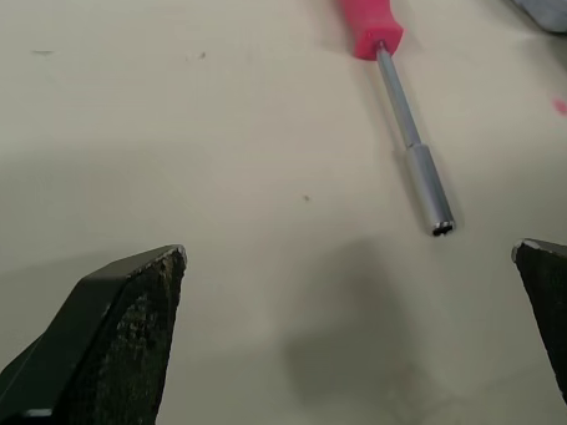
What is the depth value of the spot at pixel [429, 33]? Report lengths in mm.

Approximately 206 mm

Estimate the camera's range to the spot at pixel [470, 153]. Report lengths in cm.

Approximately 17.1 cm

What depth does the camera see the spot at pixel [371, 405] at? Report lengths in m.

Approximately 0.119 m

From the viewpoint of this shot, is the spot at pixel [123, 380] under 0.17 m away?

Yes

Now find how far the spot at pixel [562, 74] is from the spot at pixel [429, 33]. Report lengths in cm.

Approximately 6.3 cm

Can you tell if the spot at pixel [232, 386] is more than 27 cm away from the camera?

No

